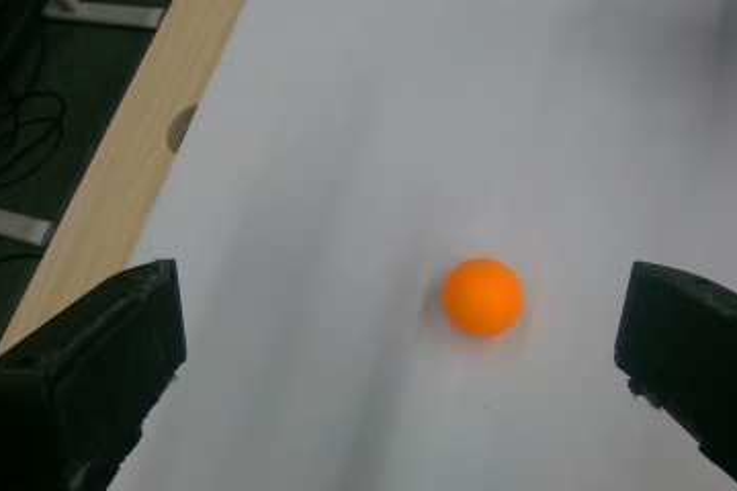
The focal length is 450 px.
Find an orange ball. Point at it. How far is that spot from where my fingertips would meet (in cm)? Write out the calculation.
Where the fingertips would meet: pixel (398, 275), depth ≈ 11.4 cm
Orange ball: pixel (482, 291), depth ≈ 21.5 cm
Forward = object depth - fingertip depth = 21.5 - 11.4 = 10.1 cm
Right of the fingertips ≈ 4.9 cm
Down from the fingertips ≈ 1.5 cm
Total distance = sqrt(forward^2 + right^2 + down^2) = sqrt(10.1^2 + 4.9^2 + 1.5^2) = 11.3 cm
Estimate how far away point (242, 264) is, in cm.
29.1
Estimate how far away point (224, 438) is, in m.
0.257
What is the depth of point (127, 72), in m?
1.342
